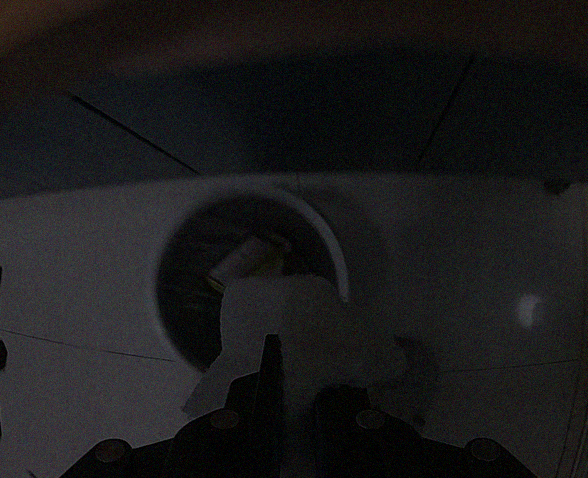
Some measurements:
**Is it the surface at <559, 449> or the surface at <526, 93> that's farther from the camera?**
surface at <559, 449>

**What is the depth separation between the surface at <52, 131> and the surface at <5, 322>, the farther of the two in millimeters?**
372

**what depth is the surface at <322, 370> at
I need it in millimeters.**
100

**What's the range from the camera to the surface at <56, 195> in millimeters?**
737

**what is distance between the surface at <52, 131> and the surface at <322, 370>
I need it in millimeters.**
422

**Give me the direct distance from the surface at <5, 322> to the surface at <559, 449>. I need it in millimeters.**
1316

